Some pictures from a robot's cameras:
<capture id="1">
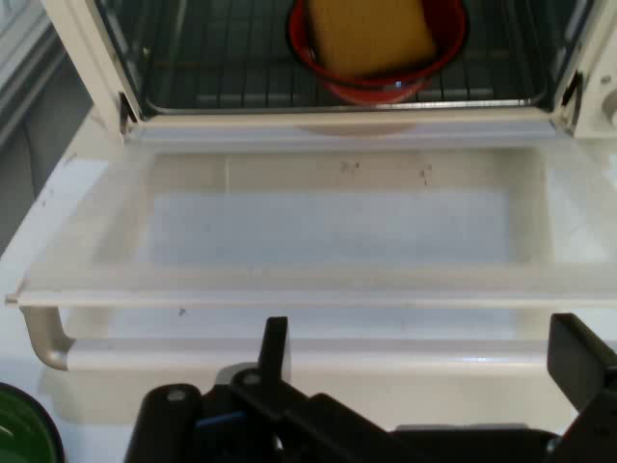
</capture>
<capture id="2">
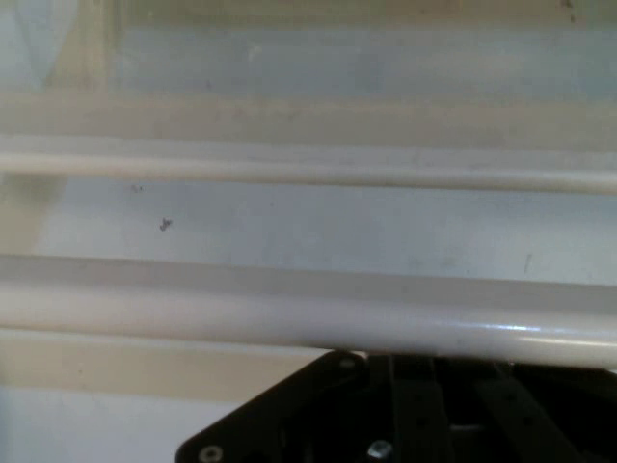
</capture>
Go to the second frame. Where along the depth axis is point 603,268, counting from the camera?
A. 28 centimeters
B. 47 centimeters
A

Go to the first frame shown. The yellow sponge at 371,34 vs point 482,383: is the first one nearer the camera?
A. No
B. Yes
A

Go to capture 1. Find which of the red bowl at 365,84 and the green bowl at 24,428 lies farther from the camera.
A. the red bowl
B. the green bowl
A

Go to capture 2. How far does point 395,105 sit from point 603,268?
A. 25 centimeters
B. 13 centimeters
B

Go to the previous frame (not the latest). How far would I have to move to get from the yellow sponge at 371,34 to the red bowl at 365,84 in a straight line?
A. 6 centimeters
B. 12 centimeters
A

